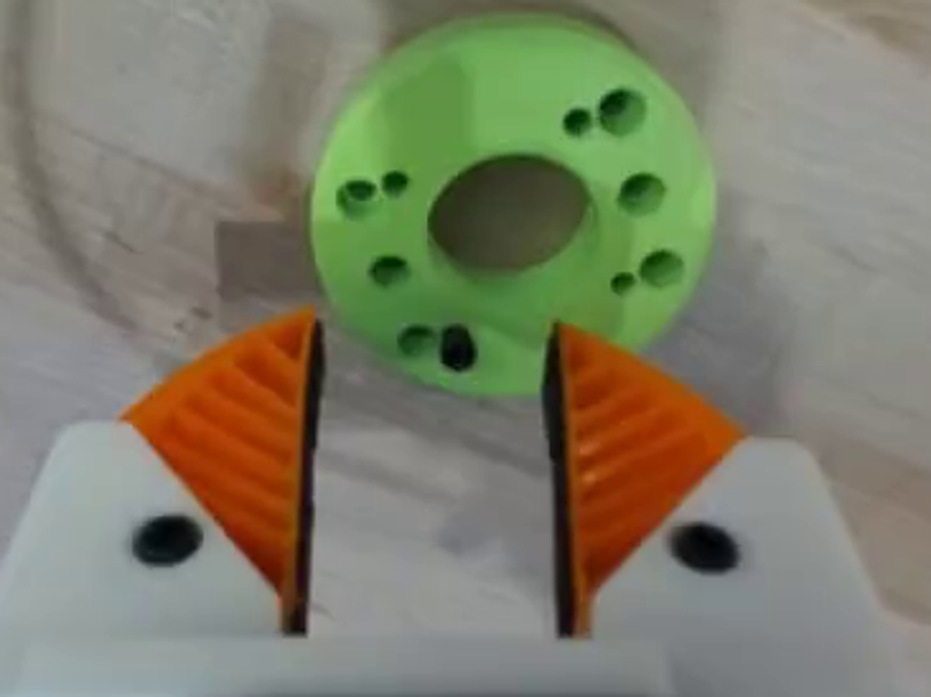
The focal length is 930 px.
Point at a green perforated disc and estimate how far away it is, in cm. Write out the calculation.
Pixel: (517, 85)
Edge pixels: (323, 279), (693, 121)
Span in the image = sqrt((693 - 323)^2 + (279 - 121)^2) = 402 px
Actual span: about 8.7 cm
Depth = focal length * actual span / span in the image = 930 * 8.7 / 402 = 20.1 cm
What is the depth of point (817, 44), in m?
0.205
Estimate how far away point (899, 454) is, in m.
0.256
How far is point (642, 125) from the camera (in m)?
0.192
